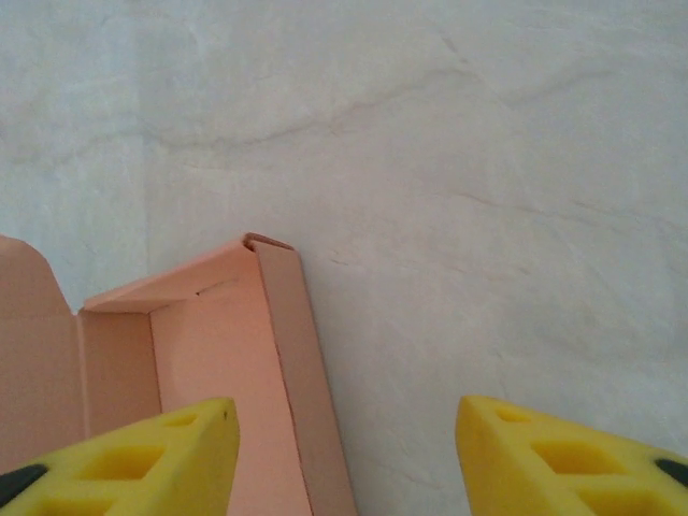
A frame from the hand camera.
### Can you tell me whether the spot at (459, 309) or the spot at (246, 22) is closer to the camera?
spot at (459, 309)

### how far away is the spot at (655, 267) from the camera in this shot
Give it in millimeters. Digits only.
153

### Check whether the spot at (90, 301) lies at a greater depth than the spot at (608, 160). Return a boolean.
True

